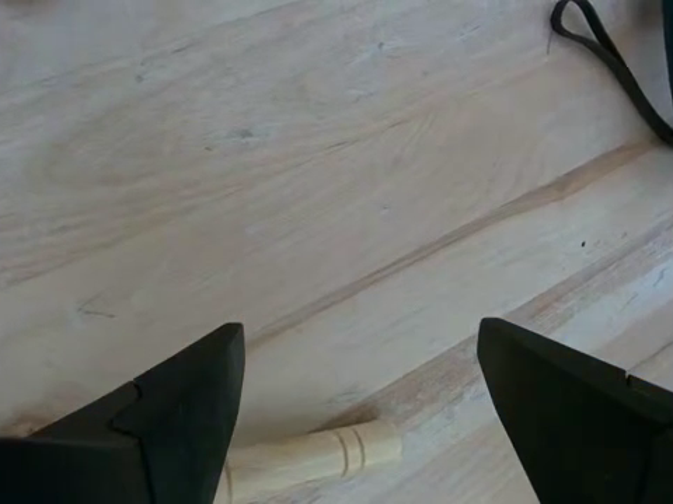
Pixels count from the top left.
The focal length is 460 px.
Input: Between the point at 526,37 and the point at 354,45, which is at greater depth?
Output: The point at 526,37.
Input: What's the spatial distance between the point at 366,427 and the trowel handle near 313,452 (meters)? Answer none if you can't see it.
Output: 0.025 m.
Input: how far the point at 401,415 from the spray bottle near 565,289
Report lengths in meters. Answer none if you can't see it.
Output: none
